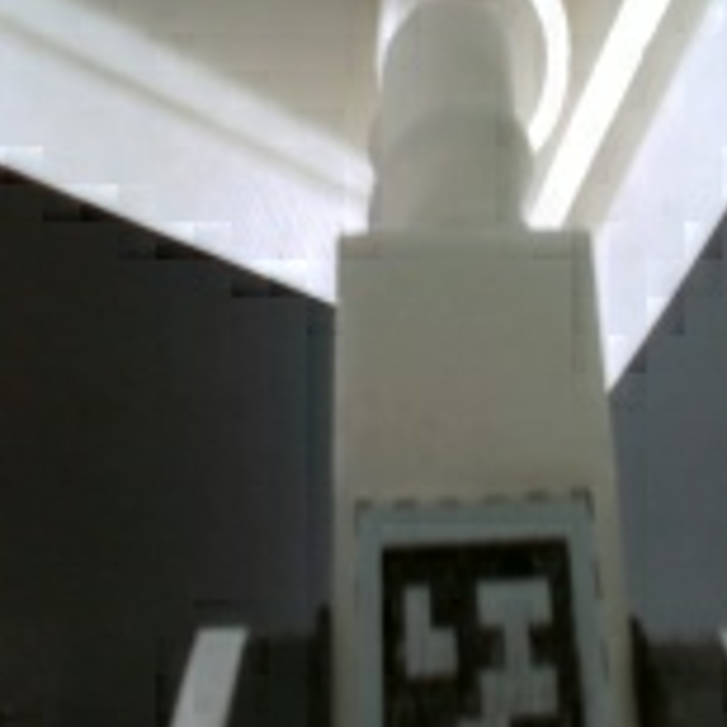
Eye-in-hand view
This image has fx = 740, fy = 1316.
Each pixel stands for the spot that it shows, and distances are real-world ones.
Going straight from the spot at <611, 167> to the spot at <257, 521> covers 16.4 centimetres.
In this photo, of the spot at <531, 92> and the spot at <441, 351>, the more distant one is the spot at <531, 92>.
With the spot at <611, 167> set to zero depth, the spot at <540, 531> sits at -6.1 centimetres.
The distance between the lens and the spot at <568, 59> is 13.3 centimetres.
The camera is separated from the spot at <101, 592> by 30.5 centimetres.
